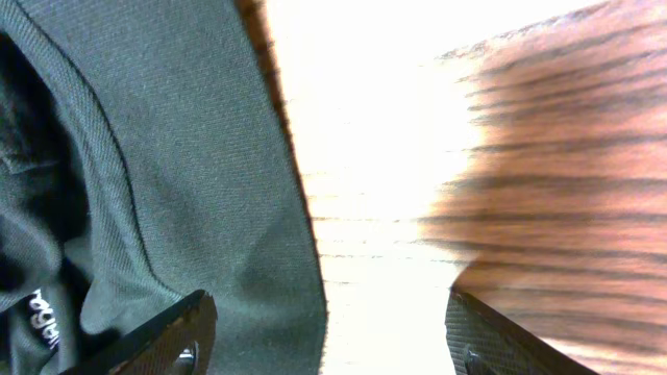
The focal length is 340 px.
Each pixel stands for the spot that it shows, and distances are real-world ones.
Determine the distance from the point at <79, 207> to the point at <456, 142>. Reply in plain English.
Straight-line distance, the point at <79, 207> to the point at <456, 142>: 5.3 inches.
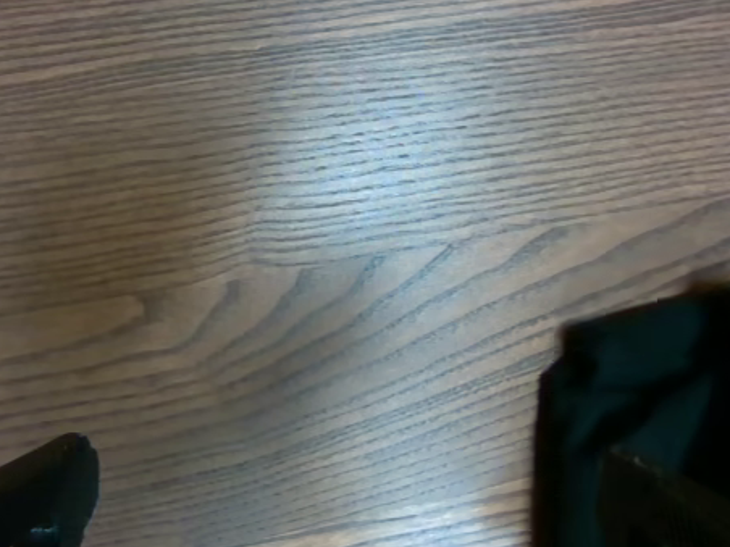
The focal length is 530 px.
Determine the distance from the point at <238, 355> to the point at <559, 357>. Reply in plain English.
Straight-line distance, the point at <238, 355> to the point at <559, 357>: 5.8 inches.
